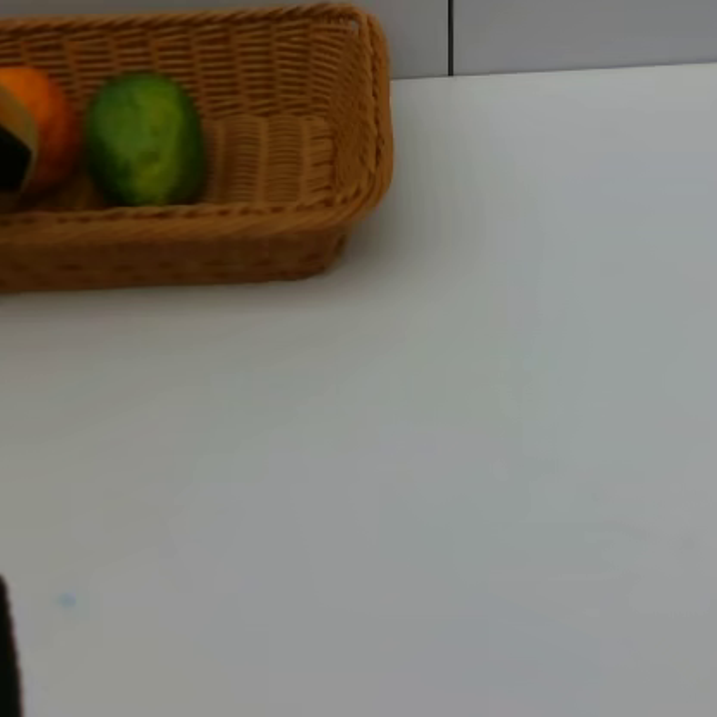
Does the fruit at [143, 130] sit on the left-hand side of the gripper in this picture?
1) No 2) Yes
2
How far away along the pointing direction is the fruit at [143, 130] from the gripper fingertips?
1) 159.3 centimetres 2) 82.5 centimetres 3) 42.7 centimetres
3
